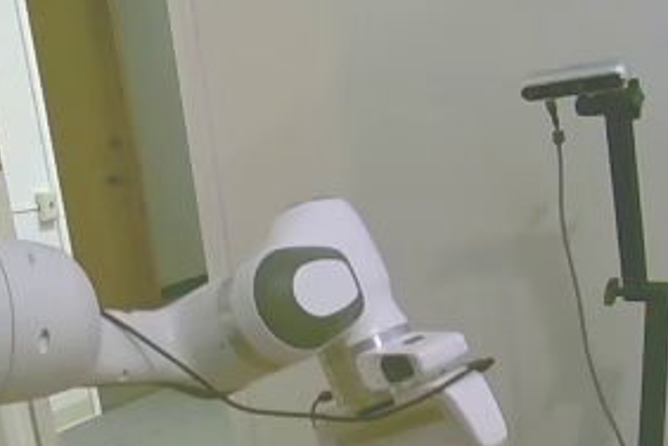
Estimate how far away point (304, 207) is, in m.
0.786
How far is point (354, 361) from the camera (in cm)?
78.6
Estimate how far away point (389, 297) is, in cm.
80.3
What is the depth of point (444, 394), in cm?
74.4
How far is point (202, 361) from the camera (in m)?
0.779
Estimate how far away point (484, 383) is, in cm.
75.9
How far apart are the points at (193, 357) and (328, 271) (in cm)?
13.6
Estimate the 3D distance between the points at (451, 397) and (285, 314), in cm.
14.9
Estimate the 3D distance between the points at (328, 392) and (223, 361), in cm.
14.5
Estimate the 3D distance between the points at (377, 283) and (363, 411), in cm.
11.1
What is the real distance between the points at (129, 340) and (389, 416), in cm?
23.3
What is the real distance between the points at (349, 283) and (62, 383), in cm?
25.6
